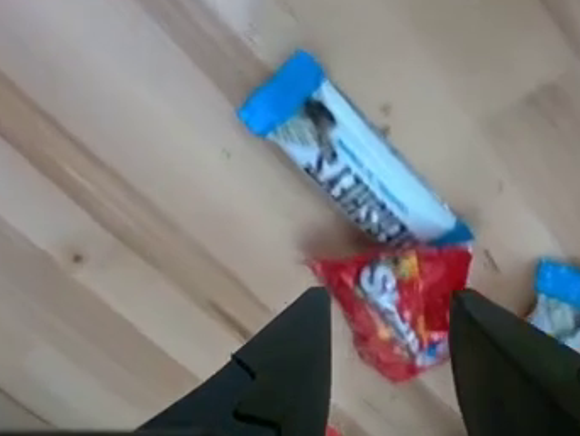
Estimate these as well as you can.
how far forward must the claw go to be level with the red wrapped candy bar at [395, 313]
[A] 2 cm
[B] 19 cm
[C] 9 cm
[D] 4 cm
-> C
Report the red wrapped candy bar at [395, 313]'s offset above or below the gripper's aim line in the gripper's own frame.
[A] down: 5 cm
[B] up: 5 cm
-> A
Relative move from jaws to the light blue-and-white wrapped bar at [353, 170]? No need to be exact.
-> Left: 1 cm, up: 1 cm and forward: 9 cm
